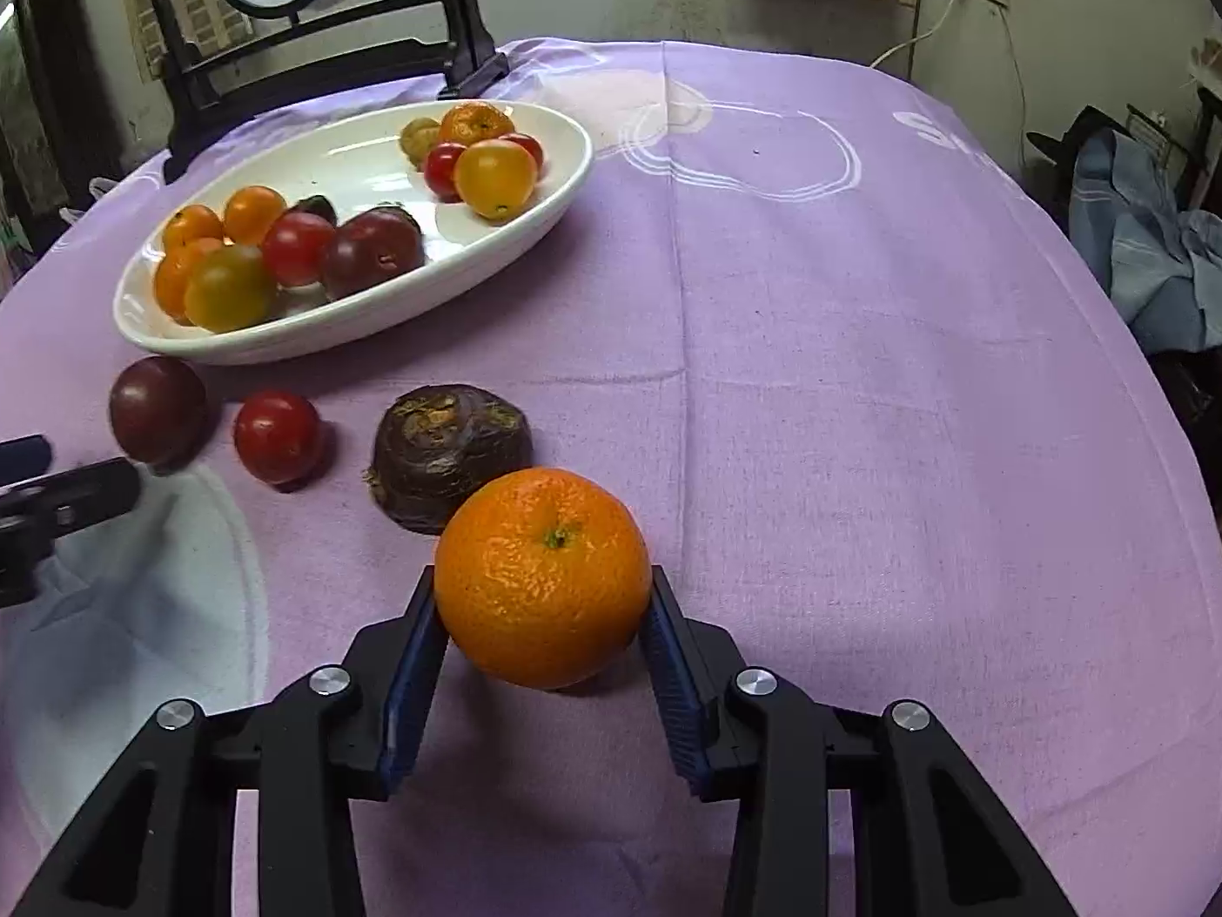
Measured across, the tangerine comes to four centimetres.
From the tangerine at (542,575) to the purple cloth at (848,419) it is eleven centimetres.
